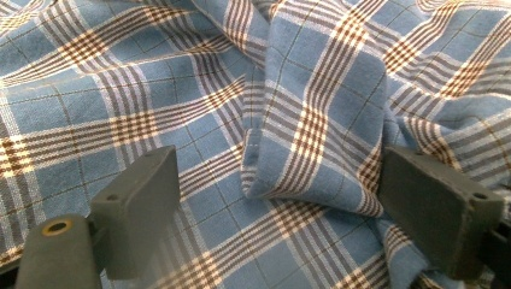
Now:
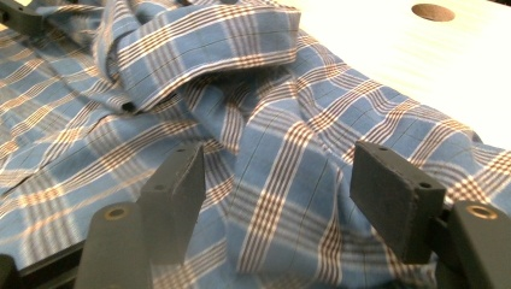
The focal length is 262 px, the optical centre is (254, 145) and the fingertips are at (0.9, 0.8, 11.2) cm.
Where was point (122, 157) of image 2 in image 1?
[91, 52]
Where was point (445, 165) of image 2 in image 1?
out of view
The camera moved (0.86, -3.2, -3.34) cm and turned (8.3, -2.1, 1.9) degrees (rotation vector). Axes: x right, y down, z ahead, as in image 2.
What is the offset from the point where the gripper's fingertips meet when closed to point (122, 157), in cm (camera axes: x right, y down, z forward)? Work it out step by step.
Same point in image 1: (91, 52)
Lens distortion: small
Corrected for the turn = (91, 52) rotated by (-8.3, 2.1, -1.9) degrees = (108, 99)
Shift in y = 99 - 157 = -58 px
Pixels from centre = 99 - 145 = -46 px
Depth = (focal length * move down - pixels from centre * move ahead) / shift = (262 * (-3.2) - (-46) * (-3.34)) / (-58) = (-838.4 - 153.64) / (-58) = -992.04 / (-58) = 17.1 cm
Right of the camera = (x - centre x) * depth / focal length = (122 - 254) * 17.1 / 262 = -8.6 cm
Down from the camera = (y - centre y) * depth / focal length = (157 - 145) * 17.1 / 262 = 0.8 cm
From the fingertips = (right, down, depth) - fingertips = (-8.6, 0.8, 17.1) - (0.9, 0.8, 11.2) = (-9.5, 0.0, 5.9) cm
Between the fingers? no
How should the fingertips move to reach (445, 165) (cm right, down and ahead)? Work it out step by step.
Same point in image 1: out of view, so can't triangulate
Depth by eye ≈ 12.3 cm
Right of the camera = (x - centre x) * depth / focal length = (445 - 254) * 12.3 / 262 = 9.0 cm
Down from the camera = (y - centre y) * depth / focal length = (165 - 145) * 12.3 / 262 = 0.9 cm
From the fingertips = (right, down, depth) - fingertips = (9.0, 0.9, 12.3) - (0.9, 0.8, 11.2) = (8.1, 0.1, 1.1) cm
Between the fingers? no
